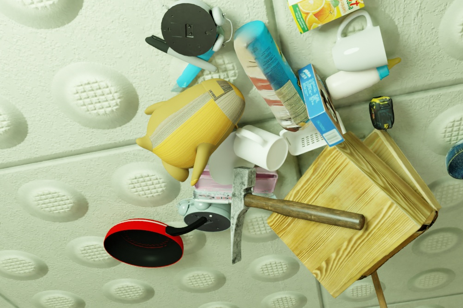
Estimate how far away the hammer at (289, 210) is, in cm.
88.0
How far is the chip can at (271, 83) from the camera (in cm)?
80.7
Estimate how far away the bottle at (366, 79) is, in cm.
82.6
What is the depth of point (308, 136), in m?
0.888
